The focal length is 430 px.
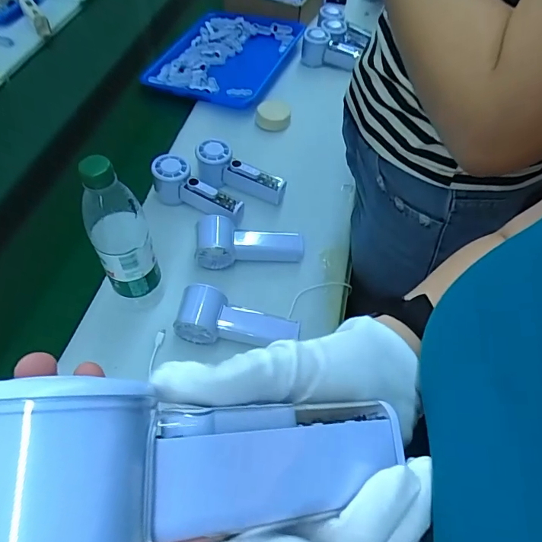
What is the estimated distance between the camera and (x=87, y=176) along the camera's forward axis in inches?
16.09

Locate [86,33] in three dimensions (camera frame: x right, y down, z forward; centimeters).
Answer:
(-55.6, -71.3, 132.3)

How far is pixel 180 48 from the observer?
993mm

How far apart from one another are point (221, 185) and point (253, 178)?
0.057 meters

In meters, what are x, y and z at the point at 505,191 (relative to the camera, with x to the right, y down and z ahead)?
(0.228, -0.077, 0.428)

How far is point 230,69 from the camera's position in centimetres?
92.8

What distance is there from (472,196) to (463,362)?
0.299 metres

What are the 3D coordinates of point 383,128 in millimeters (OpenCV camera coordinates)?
(121, -153, 473)

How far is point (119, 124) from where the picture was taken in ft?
3.393

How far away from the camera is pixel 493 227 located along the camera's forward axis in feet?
1.478

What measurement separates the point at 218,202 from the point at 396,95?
30.8 centimetres

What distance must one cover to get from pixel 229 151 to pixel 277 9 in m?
0.538

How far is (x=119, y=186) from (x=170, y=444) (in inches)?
14.66

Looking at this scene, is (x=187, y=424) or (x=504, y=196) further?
(x=504, y=196)

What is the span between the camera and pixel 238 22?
1.050 meters

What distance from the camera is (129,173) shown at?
43.51 inches

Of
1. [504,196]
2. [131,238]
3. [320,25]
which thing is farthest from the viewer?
[320,25]

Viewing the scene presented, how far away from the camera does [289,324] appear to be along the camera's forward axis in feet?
1.789

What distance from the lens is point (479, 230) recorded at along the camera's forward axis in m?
0.458

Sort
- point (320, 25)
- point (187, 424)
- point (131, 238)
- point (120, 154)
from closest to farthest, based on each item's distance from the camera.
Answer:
point (187, 424) < point (131, 238) < point (320, 25) < point (120, 154)

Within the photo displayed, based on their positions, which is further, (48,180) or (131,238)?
(48,180)

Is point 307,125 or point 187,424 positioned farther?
point 307,125

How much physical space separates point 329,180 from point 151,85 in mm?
415
